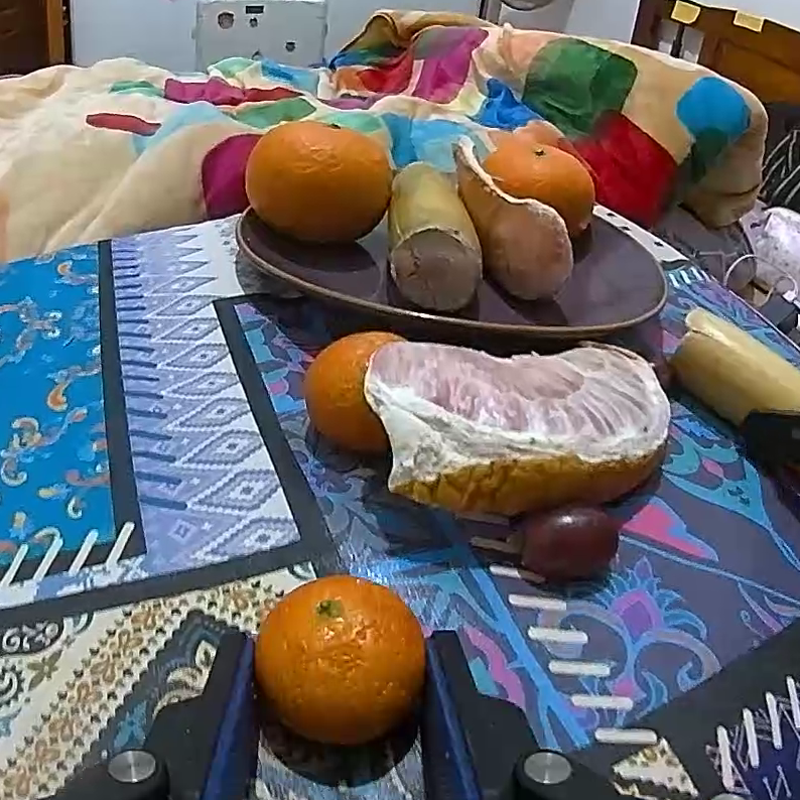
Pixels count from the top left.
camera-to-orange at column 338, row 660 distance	103 mm
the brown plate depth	251 mm
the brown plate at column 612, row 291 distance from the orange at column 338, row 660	226 mm
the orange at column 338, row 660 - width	31 mm
